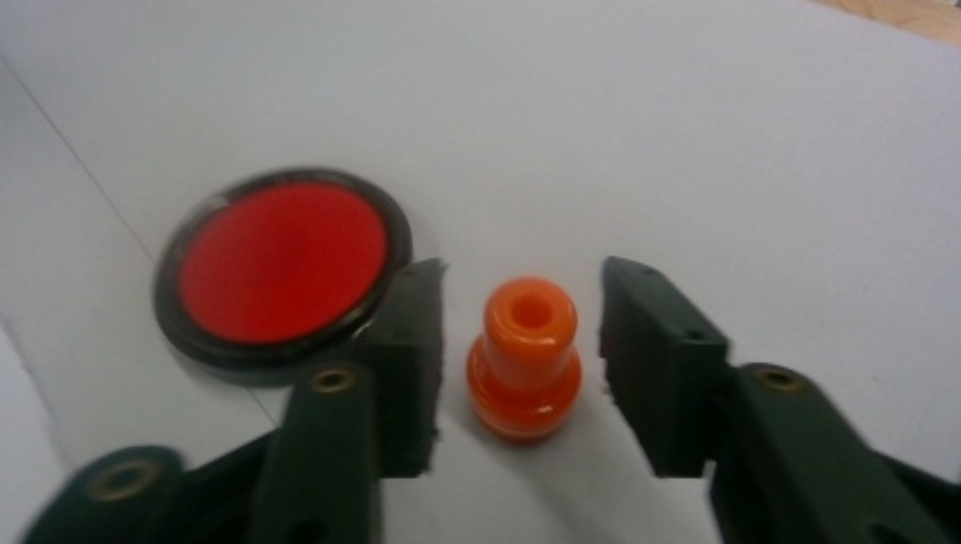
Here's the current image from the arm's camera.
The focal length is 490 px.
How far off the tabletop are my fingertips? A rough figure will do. 0.02 meters.
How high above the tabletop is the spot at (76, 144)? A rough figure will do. 0.00 meters.
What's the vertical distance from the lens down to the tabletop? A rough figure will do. 0.11 meters.
